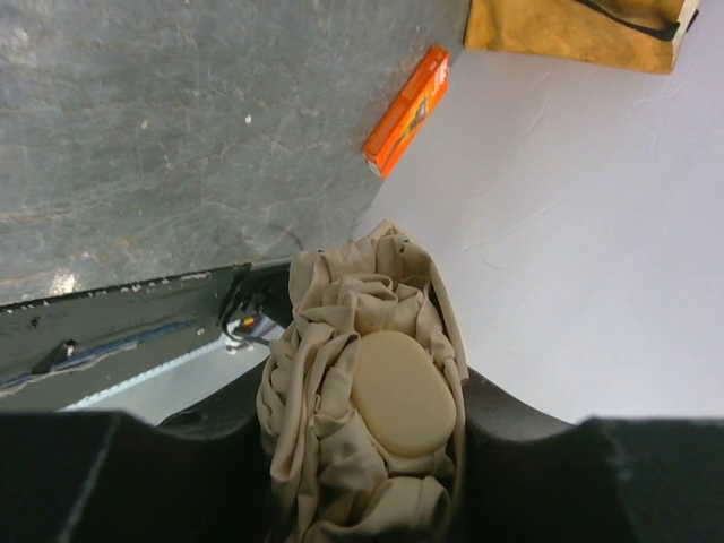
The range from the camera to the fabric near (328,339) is 9.2 centimetres.
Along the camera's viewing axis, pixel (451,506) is 7.6 centimetres out.
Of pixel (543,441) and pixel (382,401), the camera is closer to pixel (543,441).
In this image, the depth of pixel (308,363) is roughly 8.8 centimetres.
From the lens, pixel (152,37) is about 23.4 centimetres away.
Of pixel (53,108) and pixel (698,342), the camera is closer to pixel (53,108).
